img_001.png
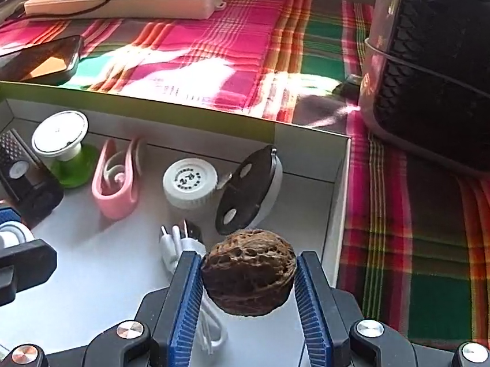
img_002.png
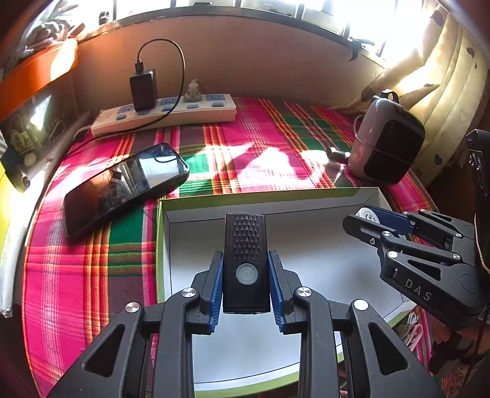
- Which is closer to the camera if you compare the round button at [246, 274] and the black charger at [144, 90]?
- The round button
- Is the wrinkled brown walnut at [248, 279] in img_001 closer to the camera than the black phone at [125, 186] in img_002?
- Yes
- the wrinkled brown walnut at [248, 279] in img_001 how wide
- 0.029 meters
